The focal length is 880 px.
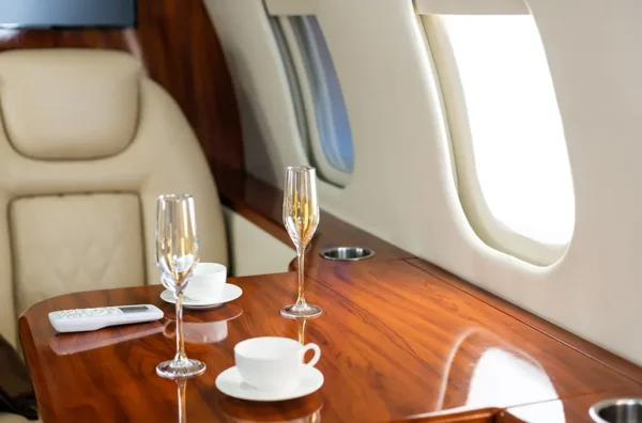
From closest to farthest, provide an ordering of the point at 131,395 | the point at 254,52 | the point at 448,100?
the point at 131,395, the point at 448,100, the point at 254,52

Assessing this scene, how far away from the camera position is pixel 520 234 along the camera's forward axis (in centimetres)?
191

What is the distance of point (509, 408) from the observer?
128cm

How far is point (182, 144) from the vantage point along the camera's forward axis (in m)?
2.60

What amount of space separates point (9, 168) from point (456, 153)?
49.0 inches

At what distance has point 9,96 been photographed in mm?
2445

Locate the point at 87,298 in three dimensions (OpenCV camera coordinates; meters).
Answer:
(-0.48, 0.18, 1.80)

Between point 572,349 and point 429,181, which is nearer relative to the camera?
point 572,349

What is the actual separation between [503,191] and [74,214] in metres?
1.24

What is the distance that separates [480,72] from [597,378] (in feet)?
2.79

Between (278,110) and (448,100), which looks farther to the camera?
(278,110)

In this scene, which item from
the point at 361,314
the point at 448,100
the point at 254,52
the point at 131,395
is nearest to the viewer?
the point at 131,395

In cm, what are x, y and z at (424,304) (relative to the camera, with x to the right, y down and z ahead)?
(21, 19, 177)

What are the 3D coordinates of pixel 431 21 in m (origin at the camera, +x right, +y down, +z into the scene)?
(0.25, -0.43, 2.00)

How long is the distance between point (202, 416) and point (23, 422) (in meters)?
0.92

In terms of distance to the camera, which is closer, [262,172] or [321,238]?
[321,238]

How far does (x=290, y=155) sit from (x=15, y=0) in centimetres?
103

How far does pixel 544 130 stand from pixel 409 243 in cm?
53

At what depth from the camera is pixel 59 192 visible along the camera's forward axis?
2535mm

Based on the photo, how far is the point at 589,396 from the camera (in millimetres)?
1325

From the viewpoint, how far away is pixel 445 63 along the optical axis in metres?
2.02

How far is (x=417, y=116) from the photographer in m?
2.08

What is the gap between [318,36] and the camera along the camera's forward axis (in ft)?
9.65
